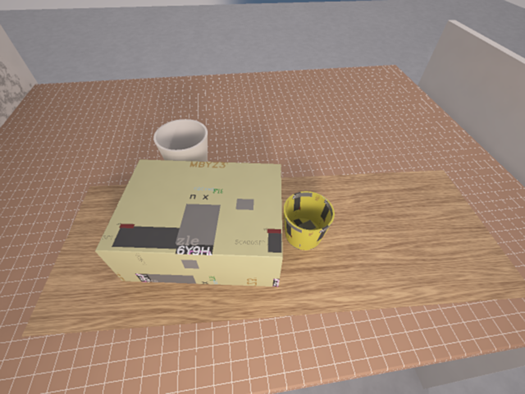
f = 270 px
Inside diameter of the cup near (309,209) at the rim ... 0.061 m
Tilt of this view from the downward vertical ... 41°
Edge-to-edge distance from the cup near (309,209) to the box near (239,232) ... 0.004 m
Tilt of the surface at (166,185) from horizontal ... 0°
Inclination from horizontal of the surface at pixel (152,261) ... 90°
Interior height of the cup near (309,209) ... 0.052 m
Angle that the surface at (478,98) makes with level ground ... 90°
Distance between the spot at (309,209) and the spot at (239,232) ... 0.132 m
